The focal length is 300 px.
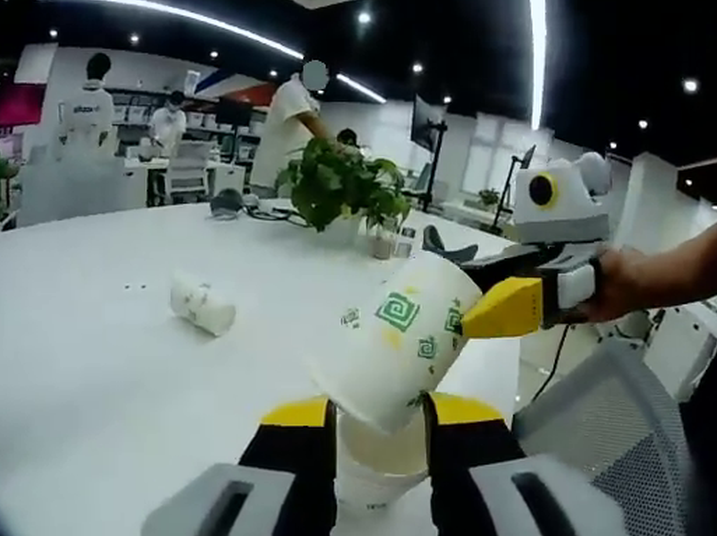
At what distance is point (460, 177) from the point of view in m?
5.47

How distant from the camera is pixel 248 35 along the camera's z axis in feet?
10.07

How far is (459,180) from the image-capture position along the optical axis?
18.024 feet

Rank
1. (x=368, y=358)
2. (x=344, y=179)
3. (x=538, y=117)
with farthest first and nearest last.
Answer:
(x=538, y=117) > (x=344, y=179) > (x=368, y=358)

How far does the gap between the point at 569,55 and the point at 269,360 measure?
411.4 centimetres

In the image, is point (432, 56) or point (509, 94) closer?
point (432, 56)

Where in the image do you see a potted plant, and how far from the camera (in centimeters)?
(344, 187), 76.8 centimeters

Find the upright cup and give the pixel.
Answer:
[373, 461]

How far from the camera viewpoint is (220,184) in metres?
2.99

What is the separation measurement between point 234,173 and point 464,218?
2.96 metres

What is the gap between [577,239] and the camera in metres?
0.17

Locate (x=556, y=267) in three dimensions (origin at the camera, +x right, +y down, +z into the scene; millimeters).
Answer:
(112, 1, 141)

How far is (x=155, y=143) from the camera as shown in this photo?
3015mm

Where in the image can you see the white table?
(76, 358)

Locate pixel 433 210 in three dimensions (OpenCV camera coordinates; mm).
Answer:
(1118, -861, 4233)

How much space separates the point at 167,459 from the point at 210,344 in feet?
0.64

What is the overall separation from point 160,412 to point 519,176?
417mm

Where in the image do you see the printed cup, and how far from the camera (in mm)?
(399, 351), 115 mm

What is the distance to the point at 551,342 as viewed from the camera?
2173 millimetres

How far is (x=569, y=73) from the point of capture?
2499 millimetres

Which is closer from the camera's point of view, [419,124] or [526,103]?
[419,124]
